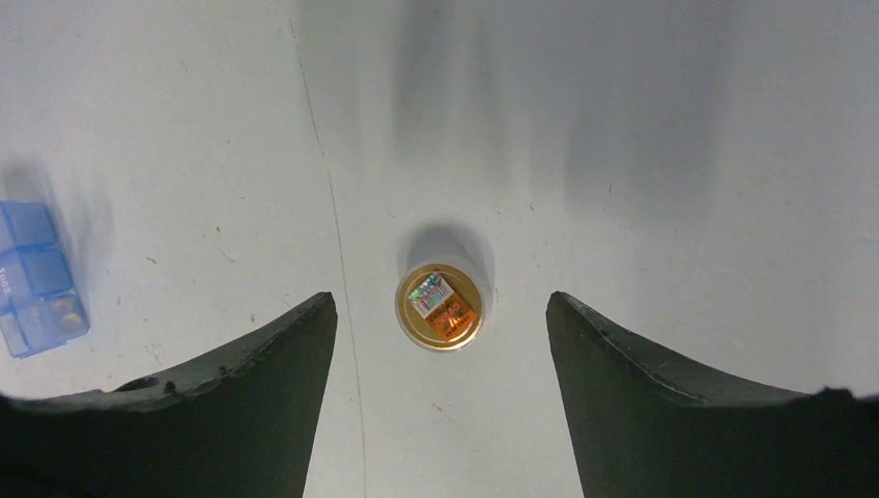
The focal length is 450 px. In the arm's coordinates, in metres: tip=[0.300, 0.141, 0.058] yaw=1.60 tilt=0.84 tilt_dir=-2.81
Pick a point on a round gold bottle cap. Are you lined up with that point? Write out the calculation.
Round gold bottle cap: pixel (441, 311)
Going straight down, the gripper lands at: (467, 286)
Gap right in the image: about -0.011 m
Gap up in the image: about -0.011 m
Image right, in the arm's axes = (cos(yaw), sin(yaw)) = (cos(1.60), sin(1.60)) = (-0.029, 1.000)
Image up, in the arm's axes = (-sin(yaw), cos(yaw)) = (-1.000, -0.029)
Move = gap right * image right + gap up * image up = -0.011 * (-0.029, 1.000) + (-0.011) * (-1.000, -0.029) = (0.011, -0.011) m
New position = tip + move = (0.300, 0.141) + (0.011, -0.011) = (0.311, 0.130) m
Length of the move = sqrt(0.011^2 + (-0.011)^2) = 0.016 m
Lined up (within 0.02 m)? 0.016 < 0.02, so yes
